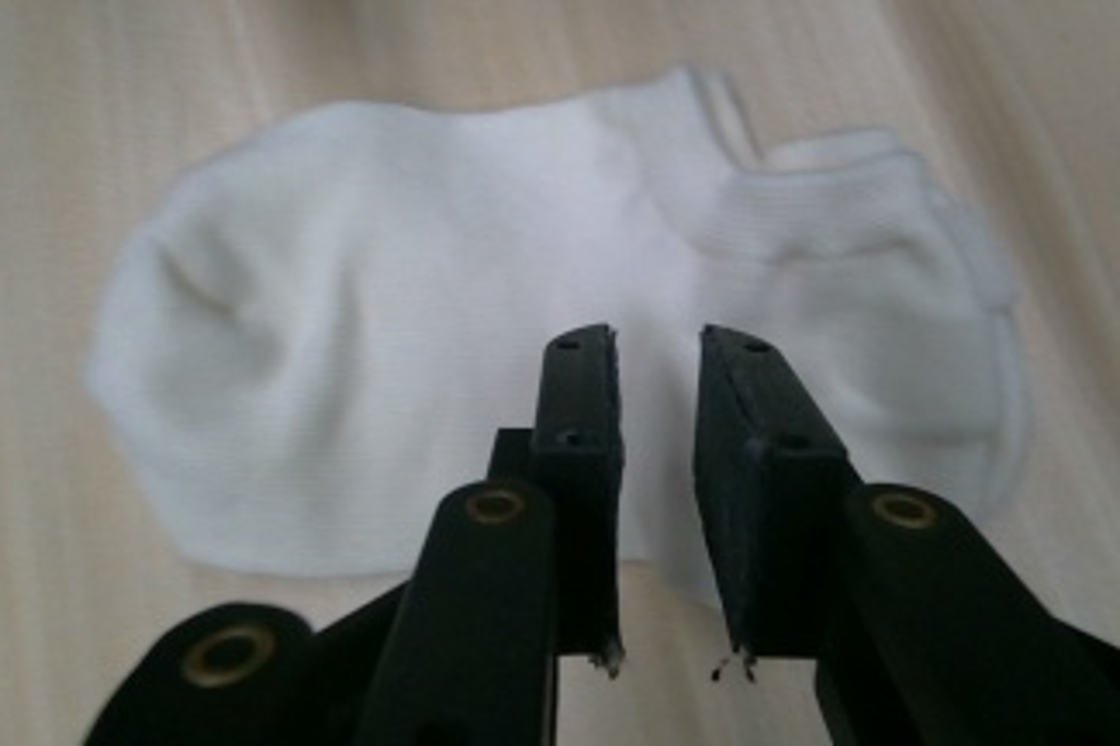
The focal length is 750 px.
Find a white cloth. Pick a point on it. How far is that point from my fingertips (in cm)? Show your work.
Where the fingertips would meet: at (639, 375), depth: about 11.2 cm
White cloth: at (357, 267), depth: about 14.5 cm
Ahead = object depth - fingertip depth = 14.5 - 11.2 = 3.3 cm
Right of the fingertips: about -5.2 cm
Down from the fingertips: about -1.9 cm
Total distance = sqrt(ahead^2 + right^2 + down^2) = sqrt(3.3^2 + (-5.2)^2 + (-1.9)^2) = 6.4 cm
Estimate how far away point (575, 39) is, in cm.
15.1
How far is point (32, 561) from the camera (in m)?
0.14
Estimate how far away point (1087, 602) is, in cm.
12.8
